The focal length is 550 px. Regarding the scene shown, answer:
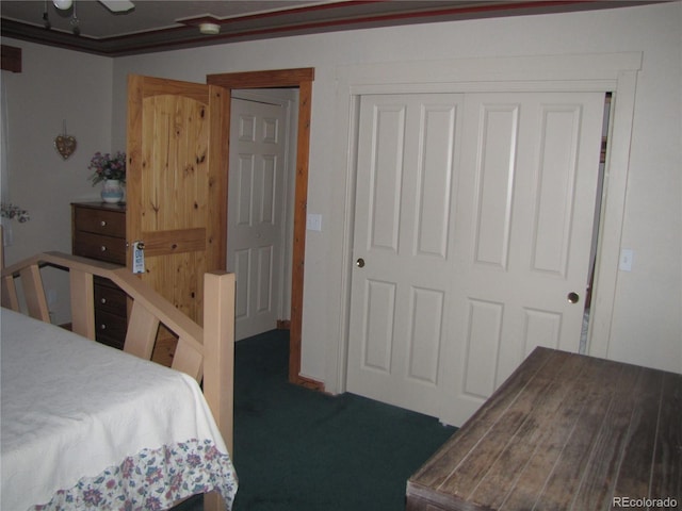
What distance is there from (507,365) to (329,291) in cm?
116

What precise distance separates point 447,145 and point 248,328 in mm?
2379

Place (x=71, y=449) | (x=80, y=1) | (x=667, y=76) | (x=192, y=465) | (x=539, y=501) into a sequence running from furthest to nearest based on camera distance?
(x=80, y=1) → (x=667, y=76) → (x=192, y=465) → (x=71, y=449) → (x=539, y=501)

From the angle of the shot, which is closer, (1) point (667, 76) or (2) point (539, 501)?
(2) point (539, 501)

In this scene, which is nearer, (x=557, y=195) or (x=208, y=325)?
(x=208, y=325)

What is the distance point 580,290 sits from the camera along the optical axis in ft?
9.23

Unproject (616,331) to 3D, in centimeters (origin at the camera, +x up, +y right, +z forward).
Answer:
(-37, 134, 269)

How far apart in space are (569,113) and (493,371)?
142 centimetres

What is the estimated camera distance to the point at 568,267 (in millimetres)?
2834

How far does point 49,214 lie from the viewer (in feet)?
14.3

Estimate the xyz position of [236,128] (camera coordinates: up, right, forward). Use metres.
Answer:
(0.97, -0.80, 4.23)

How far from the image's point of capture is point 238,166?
431 cm

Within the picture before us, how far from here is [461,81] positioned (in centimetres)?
296

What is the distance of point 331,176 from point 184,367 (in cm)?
177

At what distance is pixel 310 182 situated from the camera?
355 cm

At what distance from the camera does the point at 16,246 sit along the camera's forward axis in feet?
13.6

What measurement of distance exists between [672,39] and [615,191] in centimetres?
69

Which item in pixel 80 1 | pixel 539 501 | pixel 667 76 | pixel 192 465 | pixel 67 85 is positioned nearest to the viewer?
pixel 539 501

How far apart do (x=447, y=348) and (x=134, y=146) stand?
2.21 metres

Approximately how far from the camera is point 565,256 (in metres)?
2.84

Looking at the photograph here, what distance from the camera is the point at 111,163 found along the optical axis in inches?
168

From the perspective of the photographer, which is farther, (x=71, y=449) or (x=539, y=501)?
(x=71, y=449)

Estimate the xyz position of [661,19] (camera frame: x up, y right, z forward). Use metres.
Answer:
(1.05, 1.42, 2.46)
